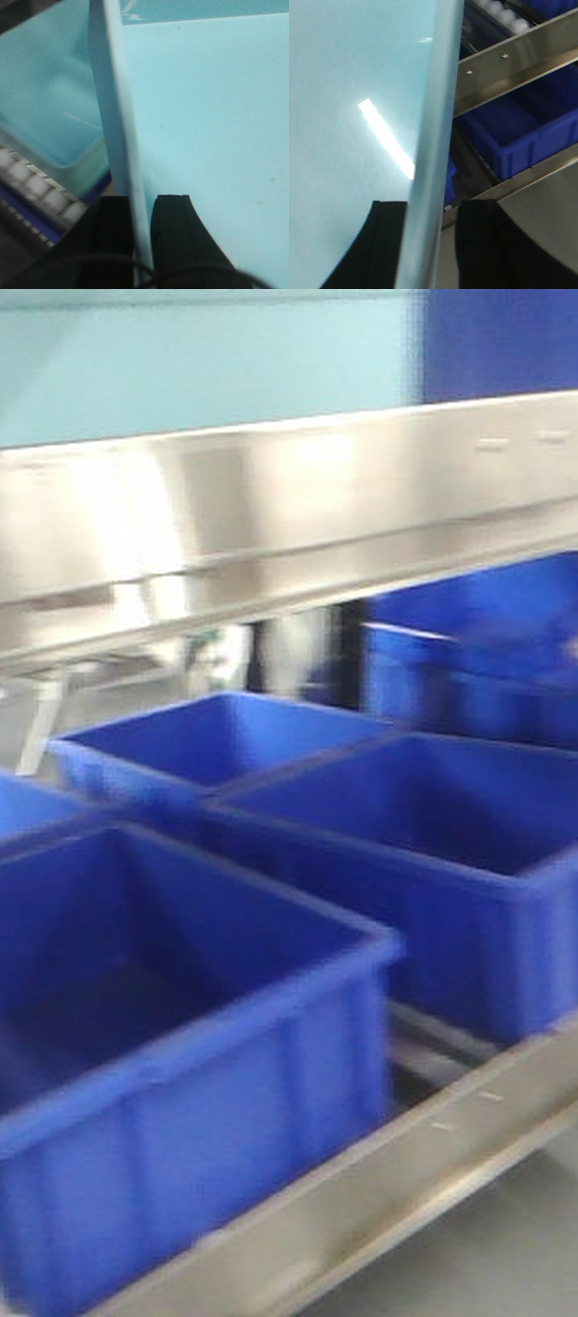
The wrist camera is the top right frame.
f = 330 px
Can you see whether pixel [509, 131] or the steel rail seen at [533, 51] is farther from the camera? pixel [509, 131]
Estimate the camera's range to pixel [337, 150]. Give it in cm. 24.0
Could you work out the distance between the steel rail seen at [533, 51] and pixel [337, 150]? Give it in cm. 36.9
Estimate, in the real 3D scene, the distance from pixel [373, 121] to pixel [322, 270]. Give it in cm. 10.6
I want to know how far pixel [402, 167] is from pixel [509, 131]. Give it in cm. 85.0
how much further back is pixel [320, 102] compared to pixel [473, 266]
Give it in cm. 16.1
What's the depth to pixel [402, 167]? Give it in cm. 23.4
